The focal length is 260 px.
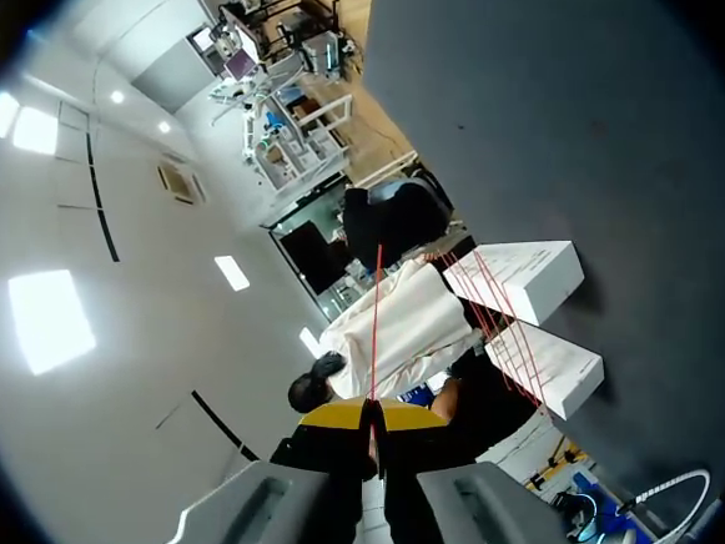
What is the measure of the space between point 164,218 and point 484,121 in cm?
337.6

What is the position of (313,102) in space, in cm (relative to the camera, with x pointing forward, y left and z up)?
(377.1, 85.1, 288.8)

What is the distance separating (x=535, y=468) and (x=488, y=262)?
244.2 centimetres

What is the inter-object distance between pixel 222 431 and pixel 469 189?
224.7 centimetres

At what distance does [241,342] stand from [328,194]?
391.1 centimetres

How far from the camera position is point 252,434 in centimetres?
186.8

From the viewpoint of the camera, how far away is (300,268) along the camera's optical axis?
2269 mm

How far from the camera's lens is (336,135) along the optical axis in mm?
4167

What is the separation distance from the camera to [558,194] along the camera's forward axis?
248 mm

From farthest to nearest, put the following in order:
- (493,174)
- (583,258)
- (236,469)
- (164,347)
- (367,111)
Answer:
(367,111) → (164,347) → (236,469) → (493,174) → (583,258)

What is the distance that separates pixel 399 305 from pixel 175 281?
2.38 meters

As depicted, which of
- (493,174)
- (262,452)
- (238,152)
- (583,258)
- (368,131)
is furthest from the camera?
(238,152)

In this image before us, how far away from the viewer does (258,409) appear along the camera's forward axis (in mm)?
2214

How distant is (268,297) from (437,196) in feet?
11.66

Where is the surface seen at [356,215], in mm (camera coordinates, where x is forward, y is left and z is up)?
(1583, 39, 347)

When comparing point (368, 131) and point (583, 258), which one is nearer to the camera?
point (583, 258)

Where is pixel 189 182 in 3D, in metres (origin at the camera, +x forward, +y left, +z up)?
(3.484, 2.868, 1.502)

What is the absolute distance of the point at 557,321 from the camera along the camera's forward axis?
15.29 inches

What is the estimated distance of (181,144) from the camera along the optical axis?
369.0 centimetres

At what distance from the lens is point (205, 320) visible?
2.34 metres

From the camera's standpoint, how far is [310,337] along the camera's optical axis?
4.87 meters

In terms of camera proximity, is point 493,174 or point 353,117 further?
point 353,117

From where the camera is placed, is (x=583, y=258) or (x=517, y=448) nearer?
(x=583, y=258)
